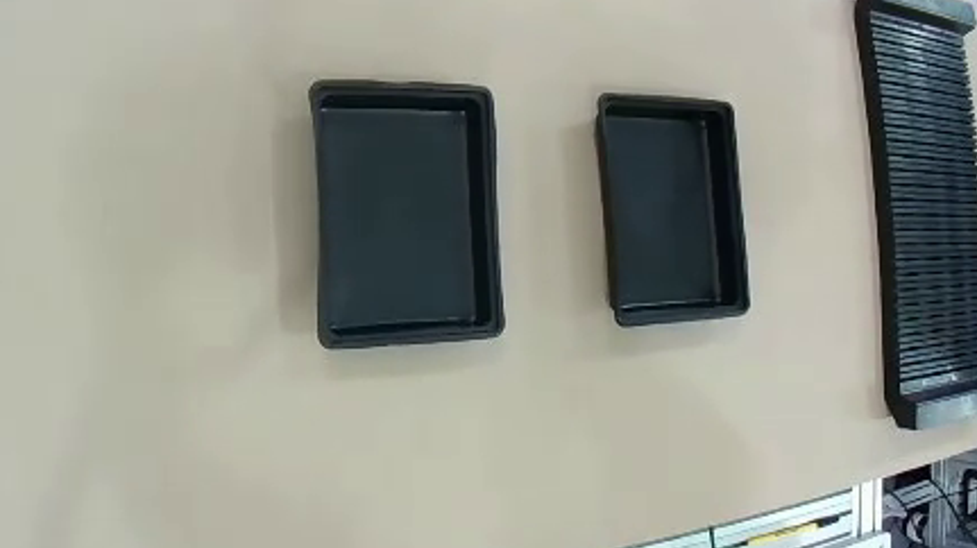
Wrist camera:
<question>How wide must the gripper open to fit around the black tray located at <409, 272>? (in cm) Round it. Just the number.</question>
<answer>13</answer>
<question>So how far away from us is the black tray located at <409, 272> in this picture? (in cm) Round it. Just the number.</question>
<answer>61</answer>
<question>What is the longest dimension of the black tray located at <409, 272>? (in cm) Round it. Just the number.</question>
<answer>19</answer>
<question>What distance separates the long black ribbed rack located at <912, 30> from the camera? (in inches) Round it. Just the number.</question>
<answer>30</answer>
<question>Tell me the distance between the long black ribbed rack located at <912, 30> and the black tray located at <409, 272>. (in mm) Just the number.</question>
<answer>629</answer>
